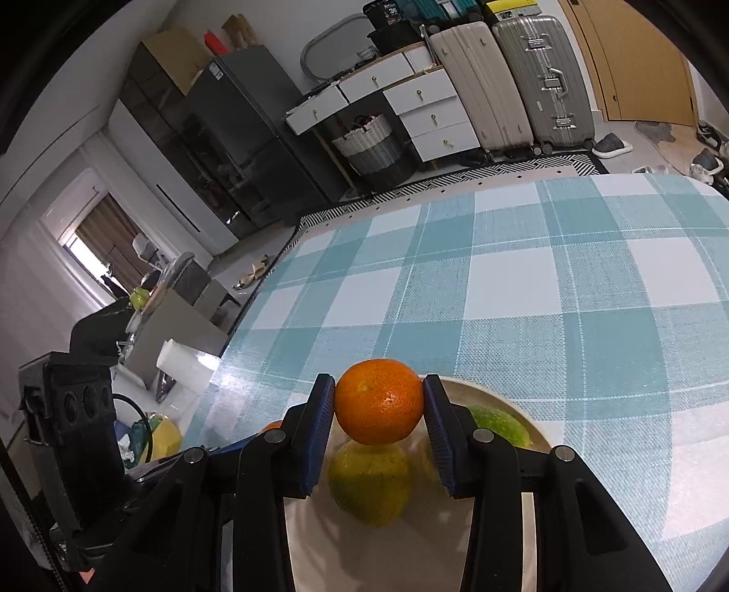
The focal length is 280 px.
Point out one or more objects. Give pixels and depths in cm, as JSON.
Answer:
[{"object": "yellow-green fruit", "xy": [372, 482], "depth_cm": 11.7}, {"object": "plate", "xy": [535, 435], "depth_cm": 11.0}]

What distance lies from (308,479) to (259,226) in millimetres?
2772

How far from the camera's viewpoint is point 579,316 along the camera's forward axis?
15.8 centimetres

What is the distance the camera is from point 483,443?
69 millimetres

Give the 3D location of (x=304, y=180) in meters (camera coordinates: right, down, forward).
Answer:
(-0.504, -0.931, 1.713)

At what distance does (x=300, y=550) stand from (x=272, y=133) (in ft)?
6.457

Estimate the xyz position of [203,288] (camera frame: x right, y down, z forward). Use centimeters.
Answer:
(-105.6, -17.0, 145.6)

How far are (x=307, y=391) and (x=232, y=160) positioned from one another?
2.200m

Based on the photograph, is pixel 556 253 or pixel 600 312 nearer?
pixel 600 312

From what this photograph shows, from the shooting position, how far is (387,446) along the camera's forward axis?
0.133 m

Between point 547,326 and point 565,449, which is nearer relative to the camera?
point 565,449

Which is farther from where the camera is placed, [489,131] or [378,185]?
[378,185]

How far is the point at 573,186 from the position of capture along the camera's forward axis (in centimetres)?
23.1

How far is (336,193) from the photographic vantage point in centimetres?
186.0

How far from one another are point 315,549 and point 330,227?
1720 mm

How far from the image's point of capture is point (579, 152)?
0.936m

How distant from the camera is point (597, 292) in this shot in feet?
0.520

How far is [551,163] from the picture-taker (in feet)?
3.293
